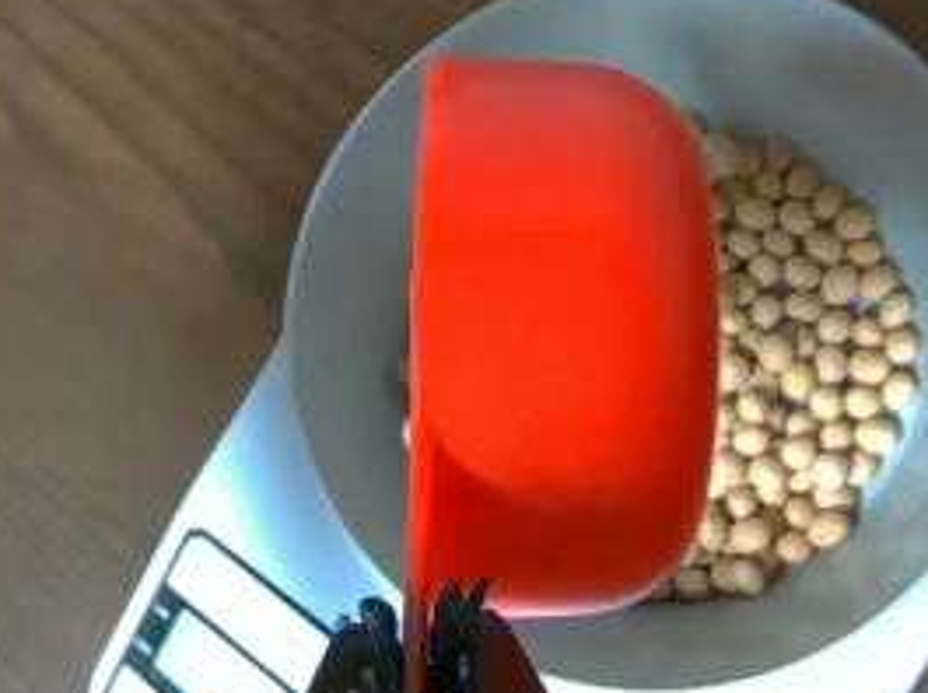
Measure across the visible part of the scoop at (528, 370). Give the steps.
Real span: about 2.8 cm
Endpoints: (409, 368), (714, 375)
Span in the image = sqrt((714 - 409)^2 + (375 - 368)^2) = 305 px
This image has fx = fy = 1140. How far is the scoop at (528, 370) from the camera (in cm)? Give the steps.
Distance = focal length * real span / span in the image = 1140 * 2.8 / 305 = 10.5 cm
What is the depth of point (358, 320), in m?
0.218
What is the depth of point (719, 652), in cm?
17.9
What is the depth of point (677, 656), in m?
0.181
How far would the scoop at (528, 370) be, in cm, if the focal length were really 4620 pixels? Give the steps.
Distance = focal length * real span / span in the image = 4620 * 2.8 / 305 = 42.4 cm
